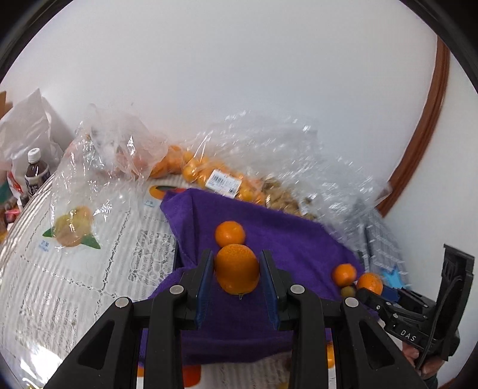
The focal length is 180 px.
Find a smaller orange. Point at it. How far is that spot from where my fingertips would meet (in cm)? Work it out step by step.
Where the fingertips would meet: at (235, 255), depth ≈ 13.1 cm
Smaller orange: at (229, 232), depth ≈ 23.2 cm
Forward = object depth - fingertip depth = 23.2 - 13.1 = 10.1 cm
Right of the fingertips ≈ -0.8 cm
Down from the fingertips ≈ -0.2 cm
Straight-line distance = √(forward² + right² + down²) = √(10.1² + (-0.8)² + (-0.2)²) = 10.1 cm
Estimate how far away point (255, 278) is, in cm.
11.4
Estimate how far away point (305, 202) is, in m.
0.362
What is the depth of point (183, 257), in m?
0.184
